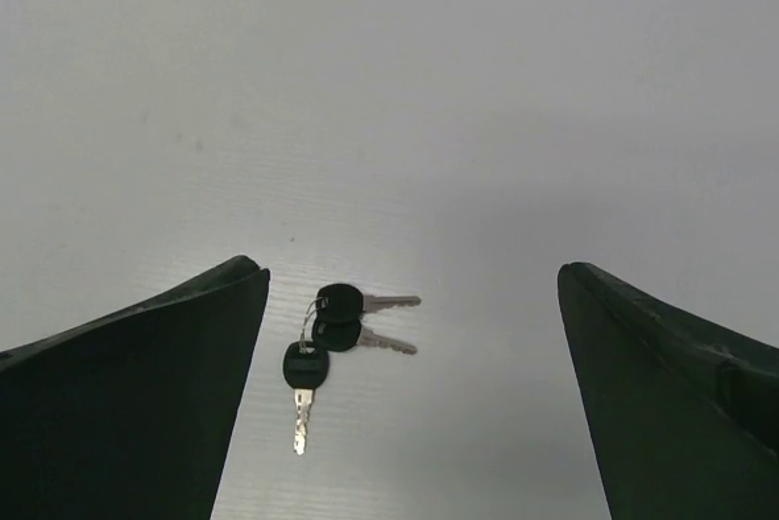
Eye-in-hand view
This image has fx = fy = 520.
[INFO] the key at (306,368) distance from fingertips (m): 0.187
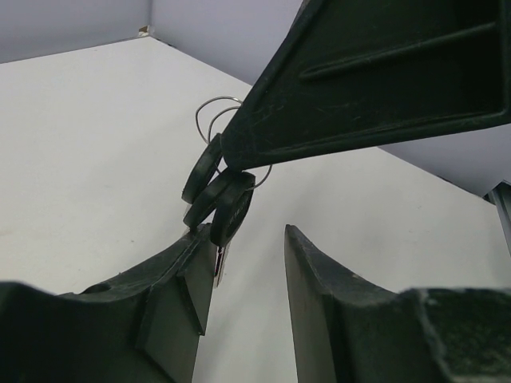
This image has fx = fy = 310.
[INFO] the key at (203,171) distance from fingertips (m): 0.044
